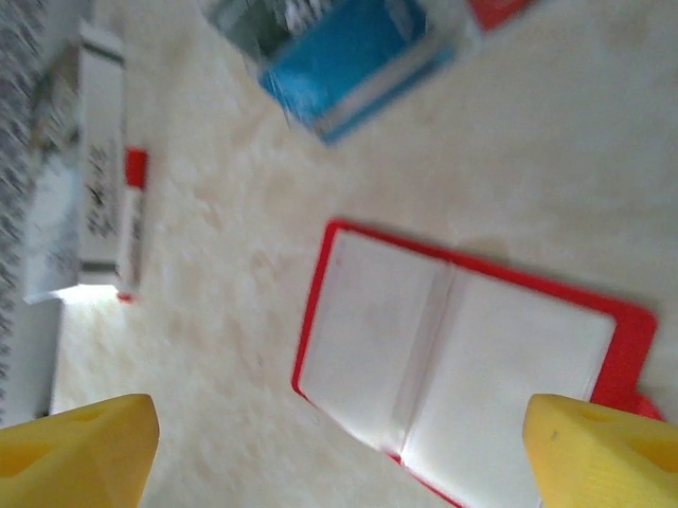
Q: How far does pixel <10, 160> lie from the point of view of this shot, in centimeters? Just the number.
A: 51.6
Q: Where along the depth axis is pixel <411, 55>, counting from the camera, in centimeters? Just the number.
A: 19.7
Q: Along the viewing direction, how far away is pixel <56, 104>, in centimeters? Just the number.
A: 45.2
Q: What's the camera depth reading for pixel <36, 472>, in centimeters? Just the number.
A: 6.0
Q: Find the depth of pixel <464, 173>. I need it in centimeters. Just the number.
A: 19.5
